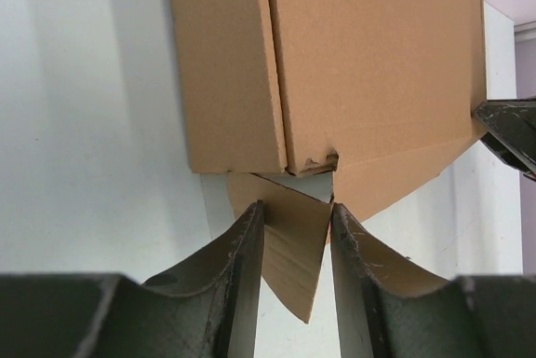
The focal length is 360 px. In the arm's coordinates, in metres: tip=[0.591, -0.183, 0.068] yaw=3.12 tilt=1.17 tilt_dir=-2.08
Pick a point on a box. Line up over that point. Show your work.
Box: at (331, 56)
Where the gripper would land: (227, 209)
Error right in the picture ≈ 0.008 m
Error up in the picture ≈ 0.063 m
Picture right, in the arm's axes = (cos(yaw), sin(yaw)) = (cos(3.12), sin(3.12)) = (-1.000, 0.022)
Picture up, in the arm's axes = (-sin(yaw), cos(yaw)) = (-0.022, -1.000)
Move = error right * picture right + error up * picture up = 0.008 * (-1.000, 0.022) + 0.063 * (-0.022, -1.000) = (-0.009, -0.063) m
New position = tip + move = (0.591, -0.183) + (-0.009, -0.063) = (0.582, -0.246) m
Distance to move = sqrt((-0.009)^2 + (-0.063)^2) = 0.064 m
Lined up before the move (within 0.02 m)? 0.064 >= 0.02, so no
